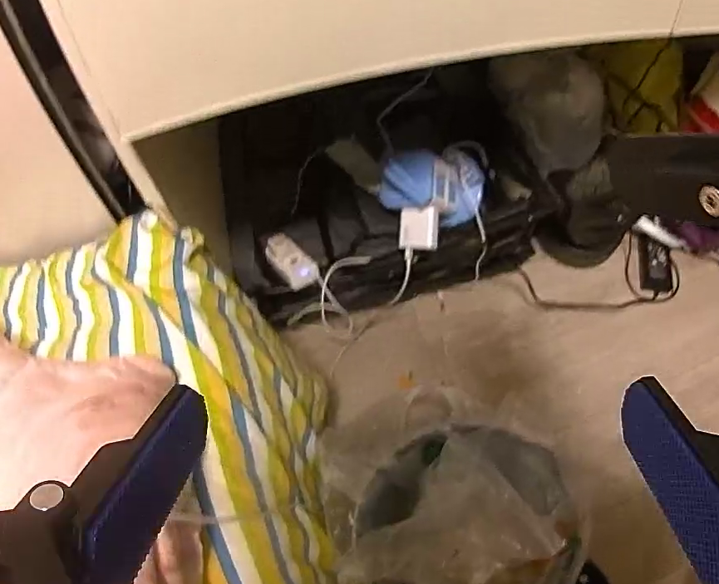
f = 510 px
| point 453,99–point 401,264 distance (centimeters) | 41.4 |
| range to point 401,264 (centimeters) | 81.9 |
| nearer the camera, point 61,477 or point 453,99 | point 61,477 |
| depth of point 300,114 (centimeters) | 101.5 |
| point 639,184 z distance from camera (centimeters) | 9.8 |
